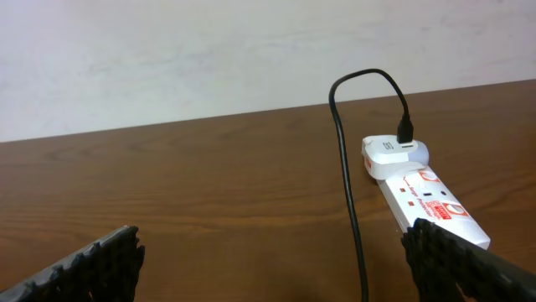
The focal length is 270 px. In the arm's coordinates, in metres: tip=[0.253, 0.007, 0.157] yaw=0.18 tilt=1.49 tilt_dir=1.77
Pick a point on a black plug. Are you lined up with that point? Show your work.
Black plug: pixel (404, 134)
Spot straight below the gripper: below the image
Gap right in the image ≈ 0.152 m
Gap up in the image ≈ 0.228 m
Image right, in the arm's axes = (cos(yaw), sin(yaw)) = (cos(0.18), sin(0.18)) = (0.984, 0.179)
Image up, in the arm's axes = (-sin(yaw), cos(yaw)) = (-0.179, 0.984)
Move = gap right × image right + gap up × image up = 0.152 × (0.984, 0.179) + 0.228 × (-0.179, 0.984) = (0.109, 0.252) m
Target = tip + move = (0.253, 0.007) + (0.109, 0.252) = (0.362, 0.259) m
Distance to move = √(0.109² + 0.252²) = 0.275 m
Lined up (within 0.02 m)? 0.275 ≥ 0.02, so no
